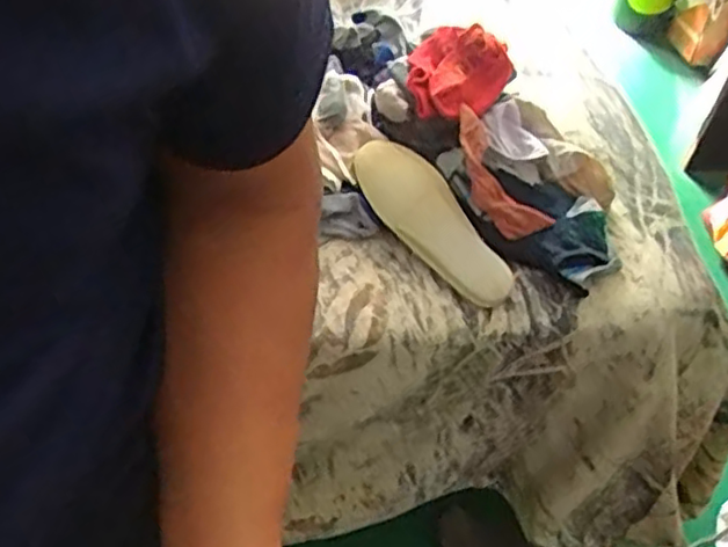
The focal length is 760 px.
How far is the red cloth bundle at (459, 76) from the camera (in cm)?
90.3
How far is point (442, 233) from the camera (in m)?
0.850
